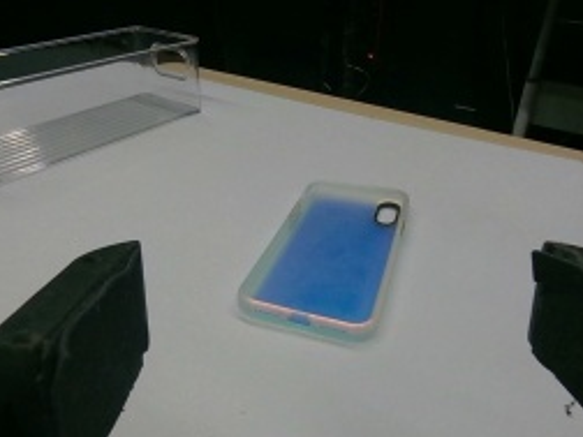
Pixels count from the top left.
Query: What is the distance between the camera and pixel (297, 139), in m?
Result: 0.470
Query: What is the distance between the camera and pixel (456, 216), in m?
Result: 0.349
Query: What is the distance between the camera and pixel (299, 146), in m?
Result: 0.455
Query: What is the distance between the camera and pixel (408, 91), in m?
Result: 1.985
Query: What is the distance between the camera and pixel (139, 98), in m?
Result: 0.478
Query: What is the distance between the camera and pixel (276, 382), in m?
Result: 0.223
